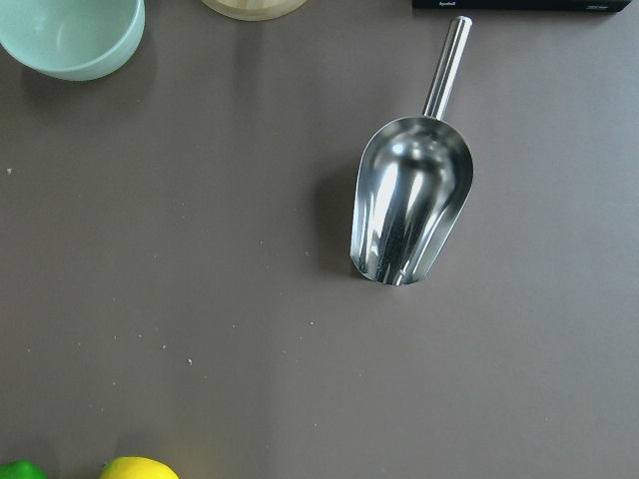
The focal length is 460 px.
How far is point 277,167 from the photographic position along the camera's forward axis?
43.8 centimetres

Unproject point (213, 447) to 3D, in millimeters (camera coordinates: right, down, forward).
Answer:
(-93, 181, 398)

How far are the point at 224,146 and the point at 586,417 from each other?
40.6 centimetres

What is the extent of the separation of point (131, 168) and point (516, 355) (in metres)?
0.394

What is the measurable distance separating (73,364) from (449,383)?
33.4cm

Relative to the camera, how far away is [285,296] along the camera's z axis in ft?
1.372

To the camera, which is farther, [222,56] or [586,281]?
[222,56]

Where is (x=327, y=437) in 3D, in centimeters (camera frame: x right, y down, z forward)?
(0.6, 17.2, 39.8)

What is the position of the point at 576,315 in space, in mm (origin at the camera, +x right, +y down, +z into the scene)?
(228, 69, 411)

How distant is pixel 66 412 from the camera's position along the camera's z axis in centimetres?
40.5

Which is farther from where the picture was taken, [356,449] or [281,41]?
[281,41]

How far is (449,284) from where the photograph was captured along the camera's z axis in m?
0.417

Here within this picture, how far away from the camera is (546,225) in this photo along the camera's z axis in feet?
1.392

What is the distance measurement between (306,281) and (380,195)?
103mm

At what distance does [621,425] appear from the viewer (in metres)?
0.395

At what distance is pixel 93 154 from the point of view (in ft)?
1.457

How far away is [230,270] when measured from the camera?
423 mm

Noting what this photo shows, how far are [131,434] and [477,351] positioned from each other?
12.26 inches

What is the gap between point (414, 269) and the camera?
15.74 inches

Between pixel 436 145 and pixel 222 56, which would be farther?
pixel 222 56

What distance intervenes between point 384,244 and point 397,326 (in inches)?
2.93
